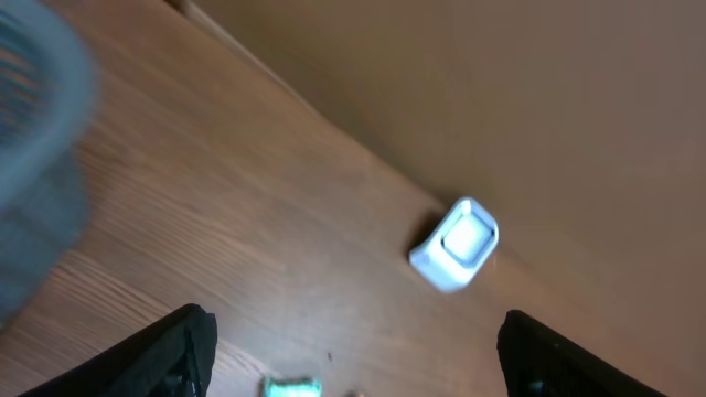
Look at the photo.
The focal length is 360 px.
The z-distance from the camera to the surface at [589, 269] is 63.6 centimetres.
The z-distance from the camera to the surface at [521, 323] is 8.4 centimetres.
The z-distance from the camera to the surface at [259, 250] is 50.3 centimetres.
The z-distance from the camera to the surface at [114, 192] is 45.2 centimetres.
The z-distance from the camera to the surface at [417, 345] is 55.3 centimetres.
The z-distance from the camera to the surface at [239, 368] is 44.5 centimetres.
